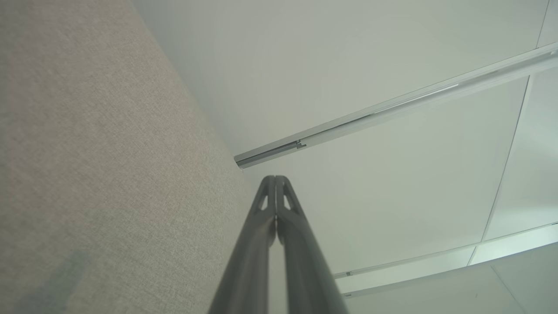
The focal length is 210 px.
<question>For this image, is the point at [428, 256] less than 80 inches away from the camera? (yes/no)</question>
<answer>yes</answer>
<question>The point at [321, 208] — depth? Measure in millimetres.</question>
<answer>Approximately 992 millimetres.</answer>
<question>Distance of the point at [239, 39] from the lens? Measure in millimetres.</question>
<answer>Approximately 562 millimetres.</answer>
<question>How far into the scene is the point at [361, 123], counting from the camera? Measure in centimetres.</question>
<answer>I'd estimate 75.8 centimetres.</answer>
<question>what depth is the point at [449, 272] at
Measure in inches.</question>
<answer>About 49.9 inches from the camera.</answer>
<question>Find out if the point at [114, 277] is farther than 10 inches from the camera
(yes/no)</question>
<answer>no</answer>
